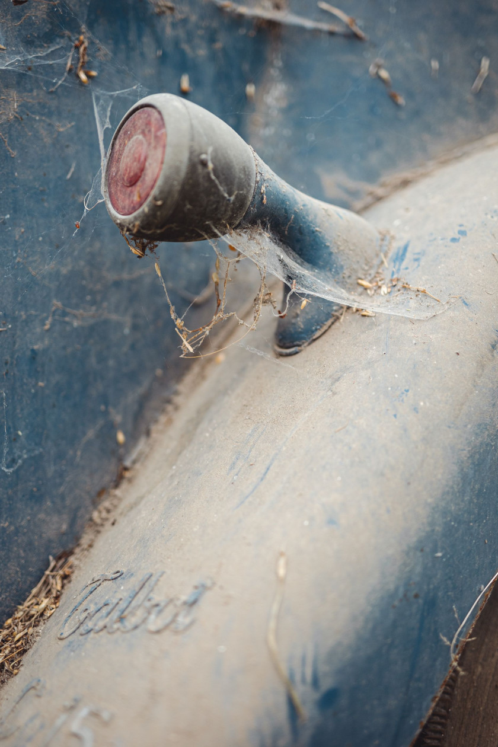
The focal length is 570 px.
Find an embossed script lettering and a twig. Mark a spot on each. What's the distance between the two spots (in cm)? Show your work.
Embossed script lettering: pixel (131, 608), depth ≈ 29.2 cm
Twig: pixel (274, 637), depth ≈ 25.3 cm
Offset across the image ≈ 7.1 cm
Depth offset = 29.2 - 25.3 = 3.9 cm
Distance = sqrt(offset across the image^2 + depth offset^2) = sqrt(7.1^2 + 3.9^2) = 8.1 cm
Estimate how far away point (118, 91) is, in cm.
39.7
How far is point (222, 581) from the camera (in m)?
0.272
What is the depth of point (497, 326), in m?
0.332
